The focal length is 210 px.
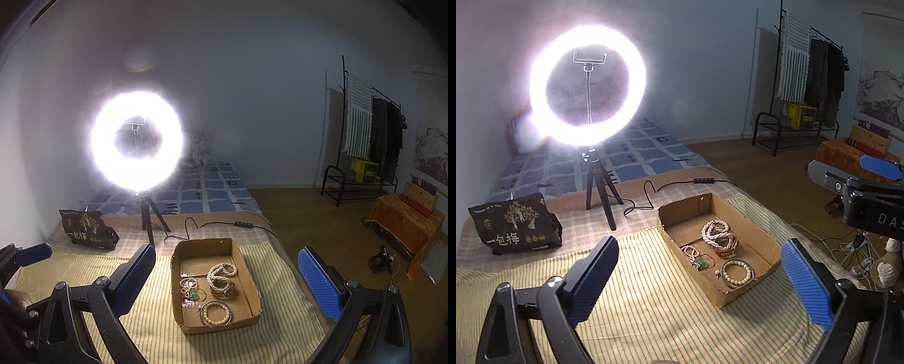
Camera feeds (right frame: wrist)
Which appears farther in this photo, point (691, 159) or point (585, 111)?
point (691, 159)

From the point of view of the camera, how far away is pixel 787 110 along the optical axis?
2022 mm

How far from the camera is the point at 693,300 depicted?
0.34m

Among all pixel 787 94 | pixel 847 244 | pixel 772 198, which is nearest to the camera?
pixel 847 244

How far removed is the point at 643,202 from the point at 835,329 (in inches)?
23.32

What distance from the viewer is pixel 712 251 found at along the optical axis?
439 mm

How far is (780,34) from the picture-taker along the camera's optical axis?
4.750ft

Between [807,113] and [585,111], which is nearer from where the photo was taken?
[585,111]

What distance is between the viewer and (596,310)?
305 mm

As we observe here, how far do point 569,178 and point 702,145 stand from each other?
151.9 cm

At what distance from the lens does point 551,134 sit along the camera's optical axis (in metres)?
0.38

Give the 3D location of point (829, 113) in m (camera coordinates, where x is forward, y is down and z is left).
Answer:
(2.007, -0.859, -1.836)

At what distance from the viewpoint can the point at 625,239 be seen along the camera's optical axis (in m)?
0.47

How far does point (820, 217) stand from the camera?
1.05 metres

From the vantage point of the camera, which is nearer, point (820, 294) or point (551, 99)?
point (820, 294)

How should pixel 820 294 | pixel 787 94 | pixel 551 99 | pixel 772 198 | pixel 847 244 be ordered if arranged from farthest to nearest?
pixel 787 94 > pixel 772 198 > pixel 847 244 > pixel 551 99 > pixel 820 294

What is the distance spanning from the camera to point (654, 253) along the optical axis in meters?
0.44

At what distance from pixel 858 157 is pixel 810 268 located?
1727mm

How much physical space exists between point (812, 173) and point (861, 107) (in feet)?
11.15

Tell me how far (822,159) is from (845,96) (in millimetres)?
1927

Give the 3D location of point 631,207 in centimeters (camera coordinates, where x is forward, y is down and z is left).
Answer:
(58.3, 7.3, 14.1)

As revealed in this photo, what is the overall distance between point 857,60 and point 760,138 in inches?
91.02

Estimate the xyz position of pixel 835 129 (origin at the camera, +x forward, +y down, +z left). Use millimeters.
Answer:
(2345, -769, -2235)
